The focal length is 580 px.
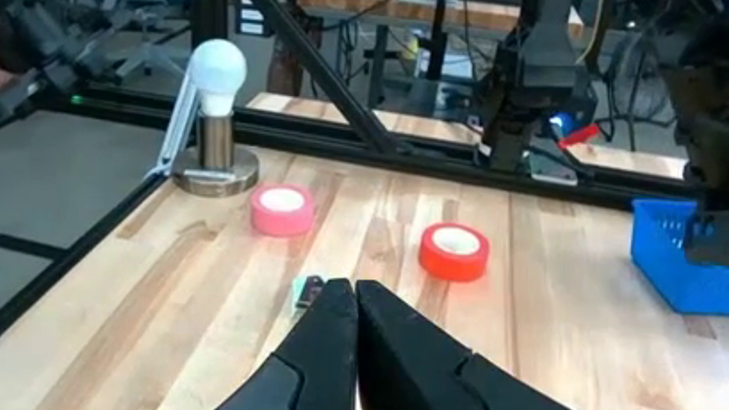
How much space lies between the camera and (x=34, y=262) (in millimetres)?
1755

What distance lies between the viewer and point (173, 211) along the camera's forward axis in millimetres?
576

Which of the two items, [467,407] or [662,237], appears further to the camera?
[662,237]

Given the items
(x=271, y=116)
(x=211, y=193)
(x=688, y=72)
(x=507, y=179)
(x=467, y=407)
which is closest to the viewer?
(x=467, y=407)

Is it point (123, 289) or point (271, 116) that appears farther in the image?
point (271, 116)

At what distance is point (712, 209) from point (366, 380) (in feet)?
1.50

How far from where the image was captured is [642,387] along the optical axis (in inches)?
17.37

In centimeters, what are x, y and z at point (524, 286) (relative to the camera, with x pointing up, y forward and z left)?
(-7.3, 53.5, -14.2)

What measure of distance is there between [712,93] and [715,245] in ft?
0.36

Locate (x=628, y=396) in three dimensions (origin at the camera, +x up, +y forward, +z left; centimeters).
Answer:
(-13.8, 43.2, -18.8)

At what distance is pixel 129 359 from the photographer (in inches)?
15.81

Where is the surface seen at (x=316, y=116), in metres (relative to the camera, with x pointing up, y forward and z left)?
(0.120, 0.795, 0.068)

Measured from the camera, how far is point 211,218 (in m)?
0.57

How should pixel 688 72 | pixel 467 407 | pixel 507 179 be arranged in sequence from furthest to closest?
1. pixel 507 179
2. pixel 688 72
3. pixel 467 407

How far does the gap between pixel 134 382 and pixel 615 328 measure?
38.1 cm

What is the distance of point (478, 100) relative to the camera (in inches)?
27.59

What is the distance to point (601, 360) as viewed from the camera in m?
0.46

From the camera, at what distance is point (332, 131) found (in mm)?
752

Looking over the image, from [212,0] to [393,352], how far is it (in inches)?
24.96

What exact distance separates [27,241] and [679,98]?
1966mm

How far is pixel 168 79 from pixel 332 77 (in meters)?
2.68

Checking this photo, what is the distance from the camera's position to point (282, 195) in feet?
1.89

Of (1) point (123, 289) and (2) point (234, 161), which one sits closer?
(1) point (123, 289)
